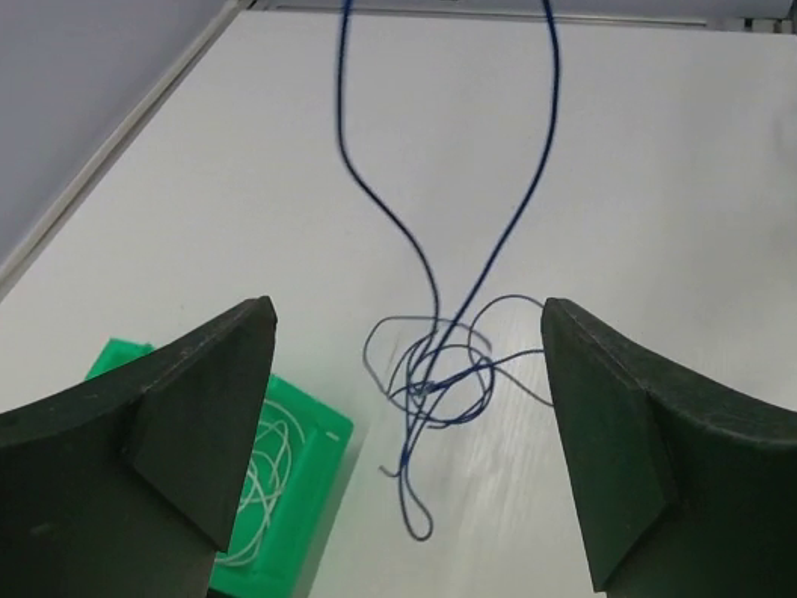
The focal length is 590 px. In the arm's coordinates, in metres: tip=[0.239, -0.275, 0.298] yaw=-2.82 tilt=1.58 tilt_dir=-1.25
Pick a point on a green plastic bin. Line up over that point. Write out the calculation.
Green plastic bin: pixel (269, 576)
Spot straight below the gripper: (499, 557)
Gap right in the image ≈ -0.131 m
Gap up in the image ≈ -0.014 m
Image right, in the arm's axes = (cos(yaw), sin(yaw)) = (cos(-2.82), sin(-2.82)) = (-0.949, -0.316)
Image up, in the arm's axes = (-sin(yaw), cos(yaw)) = (0.316, -0.949)
Move = gap right × image right + gap up × image up = -0.131 × (-0.949, -0.316) + (-0.014) × (0.316, -0.949) = (0.120, 0.055) m
Goal = tip + move = (0.239, -0.275) + (0.120, 0.055) = (0.359, -0.220) m
Distance to move = √(0.120² + 0.055²) = 0.132 m
Lined up before the move (within 0.02 m)? 0.132 ≥ 0.02, so no
